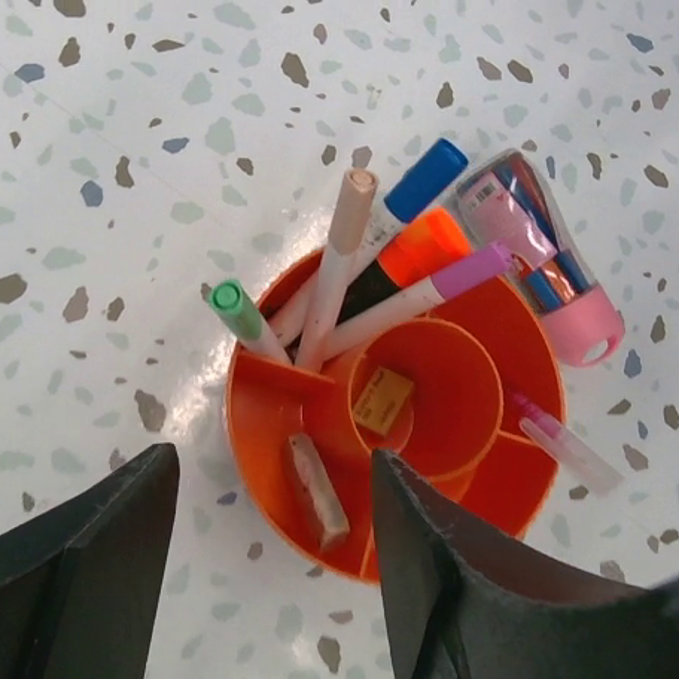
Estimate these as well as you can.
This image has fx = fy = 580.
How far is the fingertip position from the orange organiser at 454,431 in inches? approx. 5.1 in
